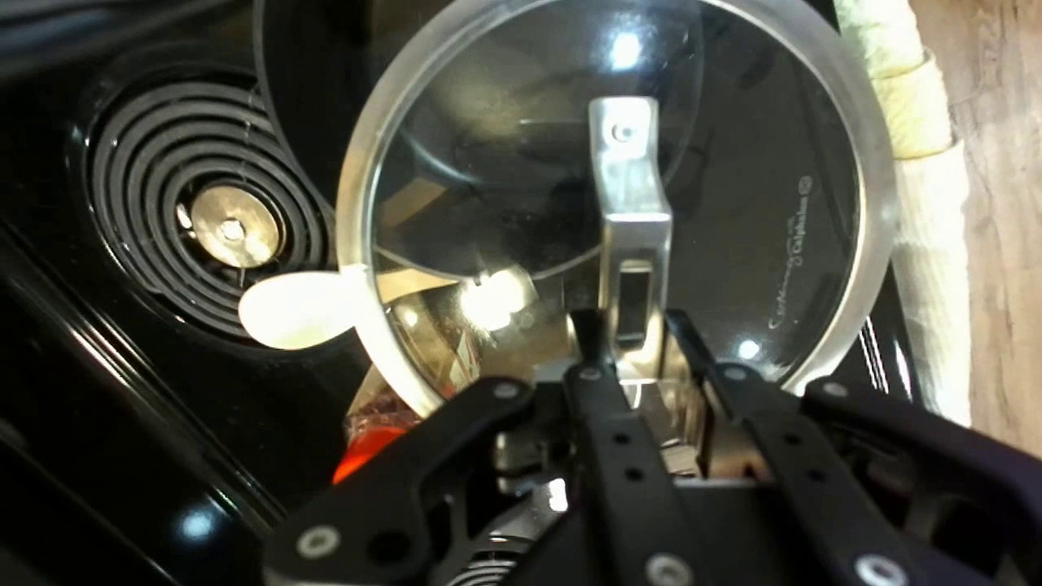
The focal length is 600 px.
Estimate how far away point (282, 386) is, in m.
0.492
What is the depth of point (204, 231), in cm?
40.8
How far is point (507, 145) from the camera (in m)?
0.187
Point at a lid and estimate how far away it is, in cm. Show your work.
Location: (468, 208)
Endpoints: (339, 214), (892, 175)
Span in the image = √((892 − 339)² + (214 − 175)²) = 554 px
Real span ≈ 16.8 cm
Depth = focal length × real span ÷ span in the image = 600 × 16.8 ÷ 554 = 18.2 cm
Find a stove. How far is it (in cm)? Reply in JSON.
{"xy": [172, 424], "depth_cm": 50.6}
